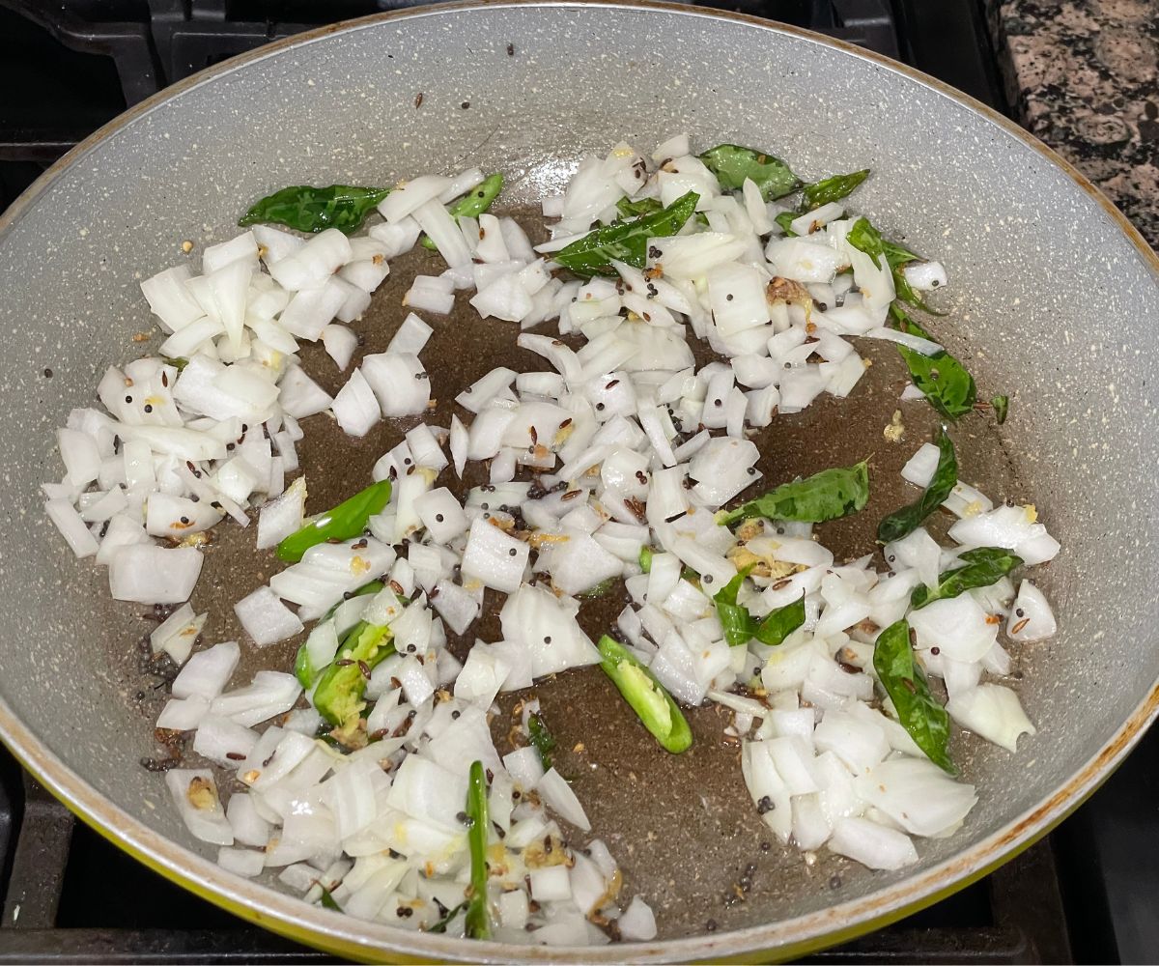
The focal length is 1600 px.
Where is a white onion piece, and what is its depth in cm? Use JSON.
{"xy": [916, 794], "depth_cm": 36.4}
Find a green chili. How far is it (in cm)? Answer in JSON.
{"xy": [477, 854], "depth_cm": 35.1}
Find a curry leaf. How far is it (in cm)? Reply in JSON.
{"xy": [912, 695], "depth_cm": 37.7}
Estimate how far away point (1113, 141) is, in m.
0.479
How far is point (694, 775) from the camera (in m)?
0.378
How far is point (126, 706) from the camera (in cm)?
38.6
